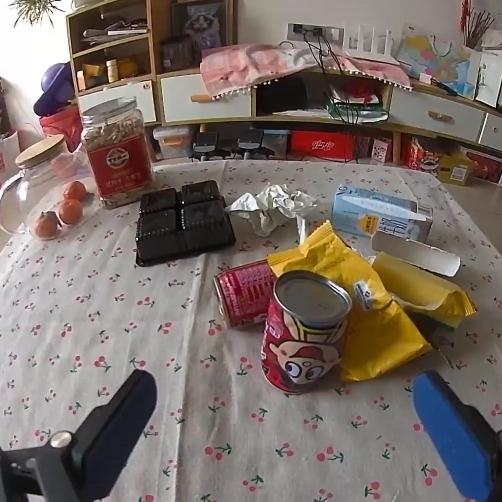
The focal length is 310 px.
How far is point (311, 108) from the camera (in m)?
1.121
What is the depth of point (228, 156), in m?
1.190
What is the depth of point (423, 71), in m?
1.054
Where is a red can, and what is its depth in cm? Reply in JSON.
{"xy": [309, 307], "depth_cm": 18.4}
